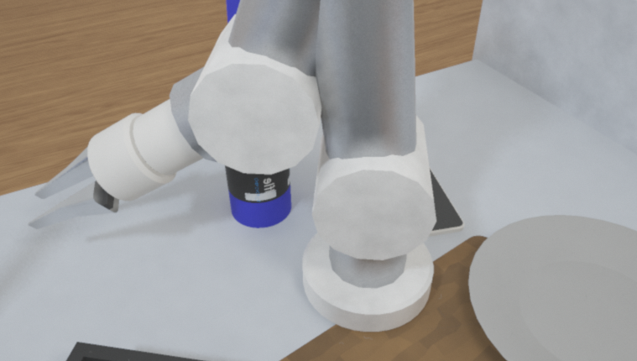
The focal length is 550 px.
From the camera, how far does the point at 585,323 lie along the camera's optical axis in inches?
21.75

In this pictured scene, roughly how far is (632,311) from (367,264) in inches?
10.82

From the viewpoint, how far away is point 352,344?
53.9cm

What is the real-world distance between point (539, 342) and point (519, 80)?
1.712ft

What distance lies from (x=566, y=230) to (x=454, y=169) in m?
0.17

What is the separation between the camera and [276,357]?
0.53m

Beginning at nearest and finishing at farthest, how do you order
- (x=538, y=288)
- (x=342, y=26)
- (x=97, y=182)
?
(x=342, y=26) < (x=97, y=182) < (x=538, y=288)

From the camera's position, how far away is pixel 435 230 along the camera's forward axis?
2.135 feet

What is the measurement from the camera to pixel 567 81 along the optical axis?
84.1cm

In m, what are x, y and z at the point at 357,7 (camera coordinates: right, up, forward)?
(0.026, 0.116, 0.371)

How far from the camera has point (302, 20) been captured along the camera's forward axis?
38.7 centimetres

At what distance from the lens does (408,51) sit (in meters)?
0.41

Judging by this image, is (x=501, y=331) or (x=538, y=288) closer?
(x=501, y=331)

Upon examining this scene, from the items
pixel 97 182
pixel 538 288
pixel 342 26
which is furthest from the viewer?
pixel 538 288

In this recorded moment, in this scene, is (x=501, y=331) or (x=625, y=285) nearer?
(x=501, y=331)

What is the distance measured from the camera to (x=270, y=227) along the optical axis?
667 mm

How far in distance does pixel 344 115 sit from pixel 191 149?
5.61 inches

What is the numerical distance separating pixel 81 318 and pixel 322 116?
332 mm

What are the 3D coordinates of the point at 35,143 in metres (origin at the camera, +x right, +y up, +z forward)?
(-0.973, 0.129, 1.884)

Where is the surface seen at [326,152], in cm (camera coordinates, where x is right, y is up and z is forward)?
(0.7, 2.5, 49.1)

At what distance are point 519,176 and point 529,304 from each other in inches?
8.66

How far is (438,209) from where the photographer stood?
679 mm

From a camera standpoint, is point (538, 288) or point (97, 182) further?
point (538, 288)
